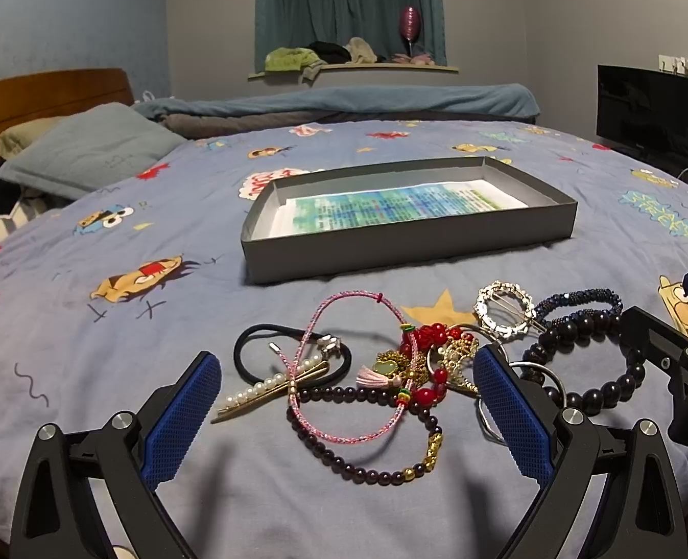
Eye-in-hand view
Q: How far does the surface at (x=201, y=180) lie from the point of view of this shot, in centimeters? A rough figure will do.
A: 53 cm
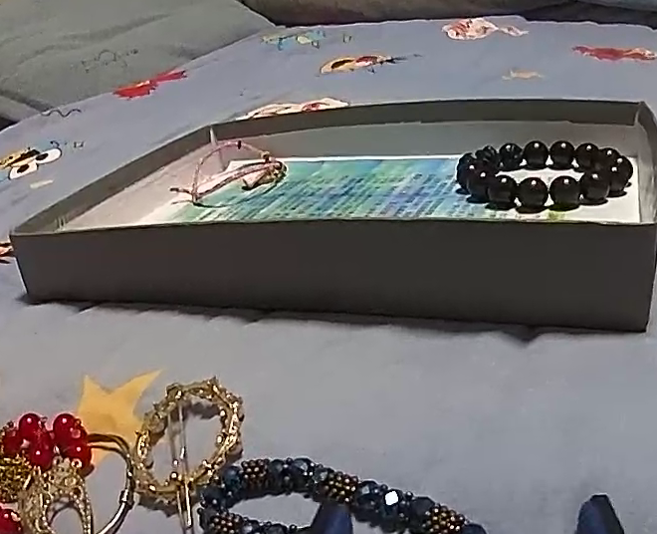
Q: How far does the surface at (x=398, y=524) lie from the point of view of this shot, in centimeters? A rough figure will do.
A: 13 cm
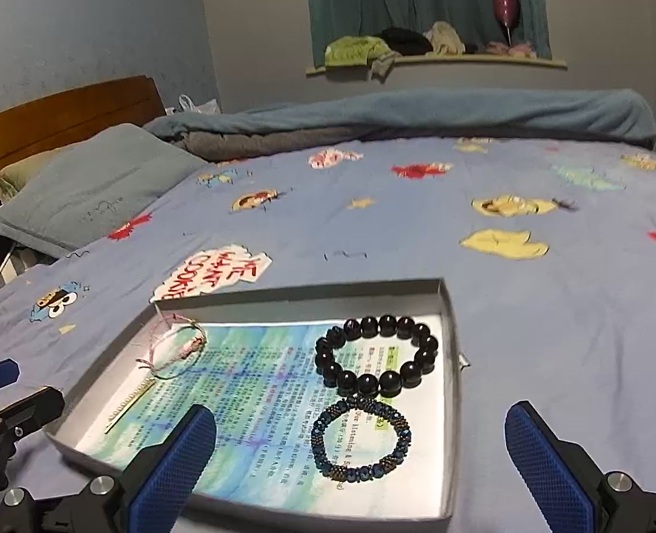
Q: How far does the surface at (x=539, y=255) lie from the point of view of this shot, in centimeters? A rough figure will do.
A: 33 cm
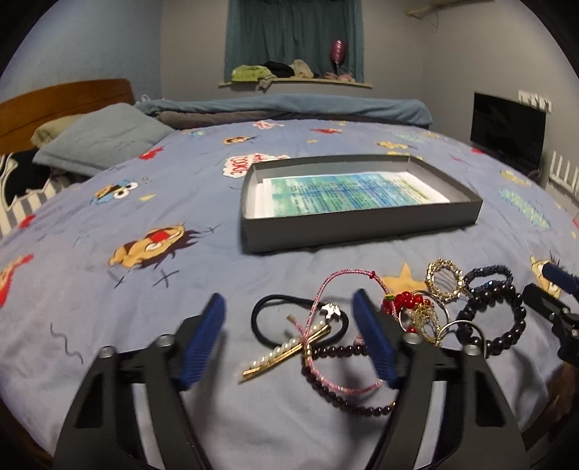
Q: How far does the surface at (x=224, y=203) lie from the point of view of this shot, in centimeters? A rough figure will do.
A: 29 cm
